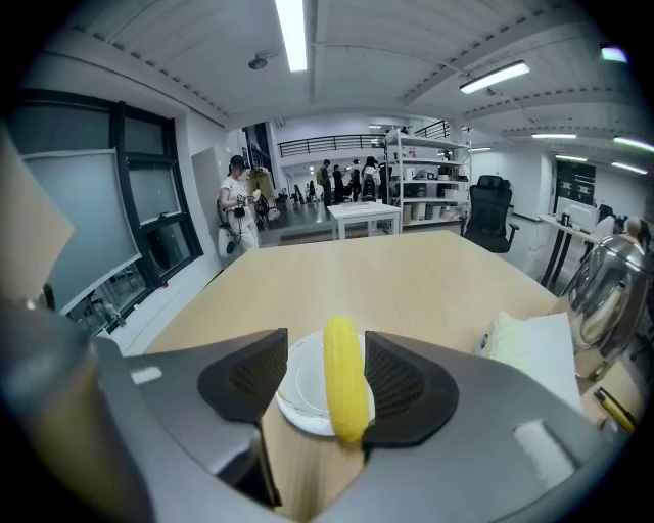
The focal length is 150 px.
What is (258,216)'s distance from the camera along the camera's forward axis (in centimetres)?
318.0

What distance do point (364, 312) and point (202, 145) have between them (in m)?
3.04

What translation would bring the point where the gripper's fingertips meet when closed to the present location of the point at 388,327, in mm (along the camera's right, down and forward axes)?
(114, 79, 138)

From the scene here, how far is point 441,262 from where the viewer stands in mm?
404

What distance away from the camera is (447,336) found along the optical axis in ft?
0.66

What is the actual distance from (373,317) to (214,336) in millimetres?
327

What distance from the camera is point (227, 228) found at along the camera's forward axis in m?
1.80

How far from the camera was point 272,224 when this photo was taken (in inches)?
136.55

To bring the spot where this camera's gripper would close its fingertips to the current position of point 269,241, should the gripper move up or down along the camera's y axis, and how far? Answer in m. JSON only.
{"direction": "up", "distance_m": 0.282}

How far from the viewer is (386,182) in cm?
298.2

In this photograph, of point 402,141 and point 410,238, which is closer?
point 410,238

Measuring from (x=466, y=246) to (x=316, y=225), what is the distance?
9.768 ft

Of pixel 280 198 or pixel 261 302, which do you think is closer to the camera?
pixel 261 302

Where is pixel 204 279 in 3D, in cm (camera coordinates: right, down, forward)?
(-177.8, 39.2, 186.2)

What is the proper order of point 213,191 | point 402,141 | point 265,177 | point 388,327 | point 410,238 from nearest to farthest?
point 388,327
point 410,238
point 213,191
point 402,141
point 265,177

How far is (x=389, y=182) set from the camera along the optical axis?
116.09 inches

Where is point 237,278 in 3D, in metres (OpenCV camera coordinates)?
(-0.303, 0.087, 0.469)

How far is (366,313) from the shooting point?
0.932 ft

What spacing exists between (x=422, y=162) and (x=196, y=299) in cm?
367.6

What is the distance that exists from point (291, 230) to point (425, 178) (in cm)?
299.6

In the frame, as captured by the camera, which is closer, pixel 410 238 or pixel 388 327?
pixel 388 327

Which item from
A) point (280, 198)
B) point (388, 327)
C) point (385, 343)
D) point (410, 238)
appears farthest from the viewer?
point (280, 198)

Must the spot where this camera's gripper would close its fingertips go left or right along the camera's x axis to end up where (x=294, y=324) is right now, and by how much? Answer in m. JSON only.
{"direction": "left", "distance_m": 0.057}

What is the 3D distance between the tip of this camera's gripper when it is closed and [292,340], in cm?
17.9

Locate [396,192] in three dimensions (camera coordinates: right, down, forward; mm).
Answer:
(1562, -1354, 3184)

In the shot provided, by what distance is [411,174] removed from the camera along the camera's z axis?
8.121ft

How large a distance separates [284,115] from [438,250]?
346.9cm
